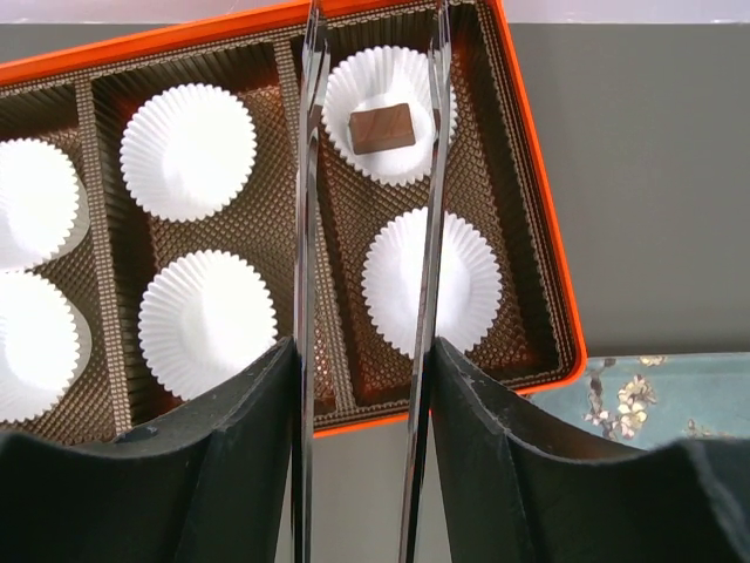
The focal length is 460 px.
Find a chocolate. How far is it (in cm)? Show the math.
Location: (379, 129)
Endpoints: (351, 134), (411, 123)
Size in the image = √((411 − 351)² + (134 − 123)²) = 61 px
Physical size ≈ 3.3 cm
Depth = focal length × physical size ÷ size in the image = 460 × 3.3 ÷ 61 = 24.9 cm
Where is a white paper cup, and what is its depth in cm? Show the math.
Location: (189, 141)
Endpoints: (121, 153), (256, 153)
Size in the image = 256 − 121 = 135 px
Physical size ≈ 7.1 cm
Depth = focal length × physical size ÷ size in the image = 460 × 7.1 ÷ 135 = 24.2 cm
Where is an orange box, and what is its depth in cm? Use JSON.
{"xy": [72, 99], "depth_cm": 24.0}
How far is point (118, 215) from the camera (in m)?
0.233
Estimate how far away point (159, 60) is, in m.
0.230
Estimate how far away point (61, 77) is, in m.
0.231
